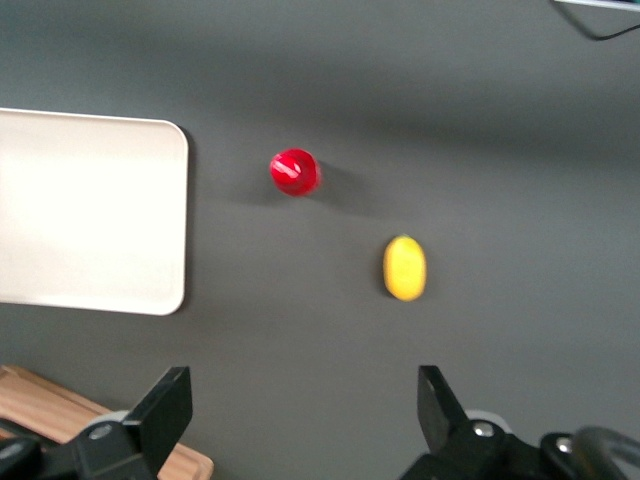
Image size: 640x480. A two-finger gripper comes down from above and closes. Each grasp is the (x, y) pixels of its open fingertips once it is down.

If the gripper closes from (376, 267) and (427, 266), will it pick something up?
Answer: Yes

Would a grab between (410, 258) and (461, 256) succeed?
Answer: No

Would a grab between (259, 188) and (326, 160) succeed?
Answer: Yes

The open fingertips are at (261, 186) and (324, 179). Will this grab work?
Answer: Yes

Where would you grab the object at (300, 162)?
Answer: [[275, 199], [310, 148]]

